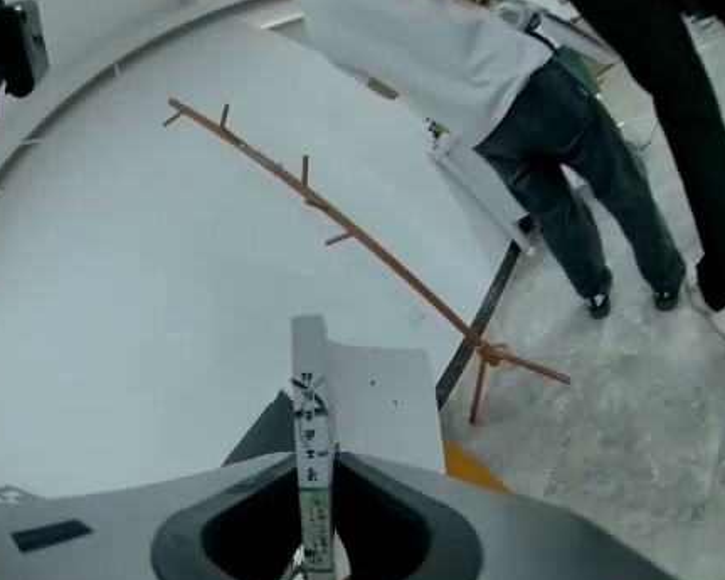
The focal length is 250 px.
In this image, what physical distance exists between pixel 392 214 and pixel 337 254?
380mm

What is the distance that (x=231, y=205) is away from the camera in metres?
1.019

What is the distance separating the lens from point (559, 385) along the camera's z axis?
718 millimetres

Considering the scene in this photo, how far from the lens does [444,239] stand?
136.2cm

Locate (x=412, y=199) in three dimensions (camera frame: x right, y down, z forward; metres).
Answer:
(0.272, -0.486, 1.355)

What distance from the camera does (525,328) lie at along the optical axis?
1077 millimetres

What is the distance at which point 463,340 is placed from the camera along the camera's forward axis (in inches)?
49.79

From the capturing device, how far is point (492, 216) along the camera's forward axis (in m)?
1.549

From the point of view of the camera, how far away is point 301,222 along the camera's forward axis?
3.632ft

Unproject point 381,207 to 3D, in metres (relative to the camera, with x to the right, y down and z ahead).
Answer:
(0.095, -0.411, 1.270)

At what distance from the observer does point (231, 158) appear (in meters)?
1.074

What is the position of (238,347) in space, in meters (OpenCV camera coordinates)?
(-0.479, 0.214, 0.888)

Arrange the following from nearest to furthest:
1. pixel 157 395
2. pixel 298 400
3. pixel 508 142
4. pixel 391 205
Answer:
pixel 298 400
pixel 508 142
pixel 157 395
pixel 391 205

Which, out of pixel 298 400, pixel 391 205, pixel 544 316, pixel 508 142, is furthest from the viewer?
pixel 391 205

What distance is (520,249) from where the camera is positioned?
157.7 centimetres

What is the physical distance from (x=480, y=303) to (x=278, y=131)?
4.556 feet

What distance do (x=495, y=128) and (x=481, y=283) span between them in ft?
3.089

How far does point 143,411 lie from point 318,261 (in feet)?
3.127

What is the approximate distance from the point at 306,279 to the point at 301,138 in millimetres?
769

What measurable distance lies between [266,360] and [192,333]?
314mm

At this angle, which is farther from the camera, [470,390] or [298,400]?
[470,390]

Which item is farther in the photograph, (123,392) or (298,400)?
(123,392)

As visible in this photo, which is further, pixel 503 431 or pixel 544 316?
pixel 544 316
